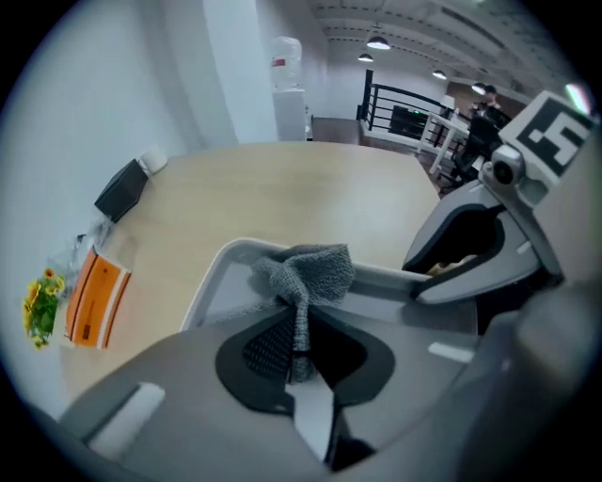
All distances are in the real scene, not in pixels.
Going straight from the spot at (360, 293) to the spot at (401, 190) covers 197mm.
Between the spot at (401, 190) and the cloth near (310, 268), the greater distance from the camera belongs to the spot at (401, 190).
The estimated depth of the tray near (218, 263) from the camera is 124mm.
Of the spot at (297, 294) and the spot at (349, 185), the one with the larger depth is the spot at (349, 185).
